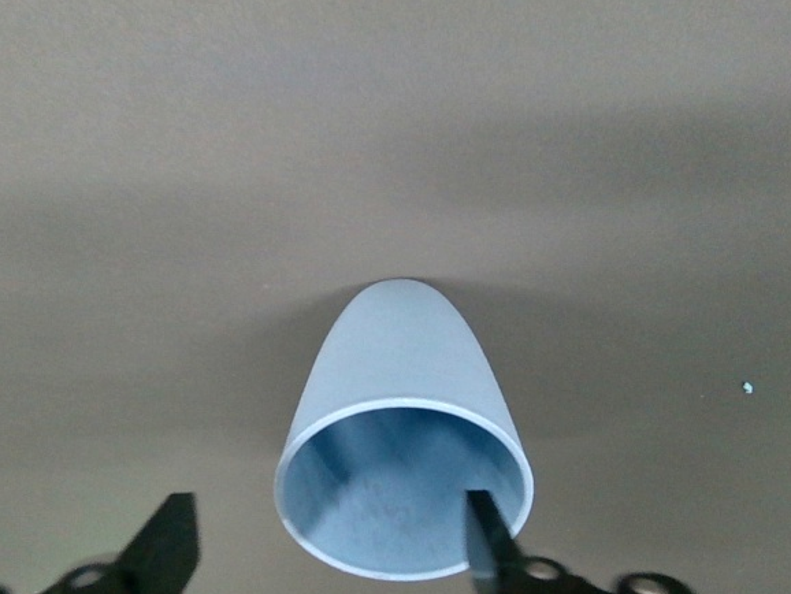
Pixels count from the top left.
Check whether the light-blue cup seen at (396, 396) lies right of the TCP. Reply YES or NO. Not visible? Then just say "none".
YES
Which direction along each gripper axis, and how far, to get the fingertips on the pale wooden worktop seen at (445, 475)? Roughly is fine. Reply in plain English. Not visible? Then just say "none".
none
